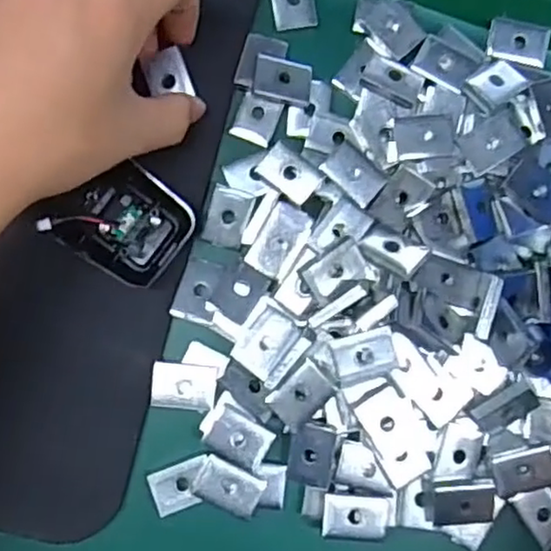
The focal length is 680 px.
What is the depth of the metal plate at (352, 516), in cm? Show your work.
Edge pixels: (322, 515), (390, 521)
Real span ≈ 3.0 cm
Apparent span = √((390 − 322)² + (521 − 515)²) = 68 px
Distance from the camera = focal length × real span / apparent span = 680 × 3.0 / 68 = 30.0 cm
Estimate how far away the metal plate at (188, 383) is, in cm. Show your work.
Edge pixels: (151, 382), (216, 389)
Real span ≈ 2.9 cm
Apparent span = √((216 − 151)² + (389 − 382)²) = 65 px
Distance from the camera = focal length × real span / apparent span = 680 × 2.9 / 65 = 30.3 cm
